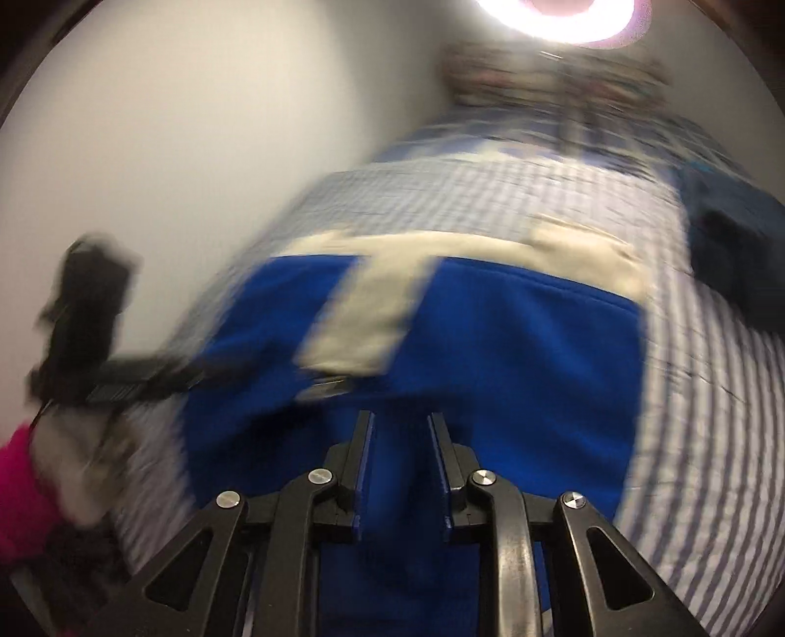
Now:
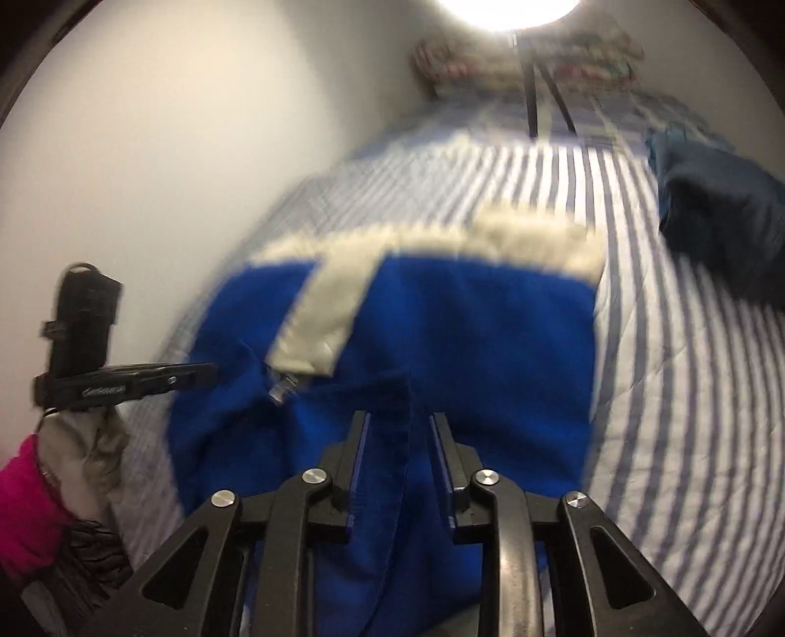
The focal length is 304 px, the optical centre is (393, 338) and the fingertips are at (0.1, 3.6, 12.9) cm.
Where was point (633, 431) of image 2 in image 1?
[659, 447]
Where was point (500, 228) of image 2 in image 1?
[553, 241]
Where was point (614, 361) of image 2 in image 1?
[643, 380]
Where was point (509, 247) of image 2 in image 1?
[562, 261]
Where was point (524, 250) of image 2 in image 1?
[577, 265]
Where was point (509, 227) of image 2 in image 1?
[562, 241]
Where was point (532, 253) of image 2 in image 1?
[586, 269]
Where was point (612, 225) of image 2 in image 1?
[642, 247]
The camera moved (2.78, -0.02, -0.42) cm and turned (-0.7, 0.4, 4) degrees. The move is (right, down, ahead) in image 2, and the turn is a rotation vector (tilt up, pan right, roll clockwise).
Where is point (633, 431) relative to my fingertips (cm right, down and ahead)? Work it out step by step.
Same point in image 1: (659, 447)
Lens distortion: too large to triangulate
Depth by eye ≈ 12.6 cm
Right of the camera ≈ 13.6 cm
Down from the camera ≈ 5.3 cm
From the fingertips = (right, down, depth) − fingertips = (13.6, 5.3, 12.6) − (0.1, 3.6, 12.9) = (13.5, 1.7, -0.3) cm
Would the fingertips close on that exact spot? no
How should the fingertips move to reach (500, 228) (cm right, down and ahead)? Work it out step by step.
Same point in image 1: (553, 241)
Lens distortion: too large to triangulate
Depth by eye ≈ 15.7 cm
Right of the camera ≈ 6.1 cm
Down from the camera ≈ -6.2 cm
From the fingertips = (right, down, depth) − fingertips = (6.1, -6.2, 15.7) − (0.1, 3.6, 12.9) = (6.0, -9.8, 2.8) cm
Would the fingertips close on that exact spot? no
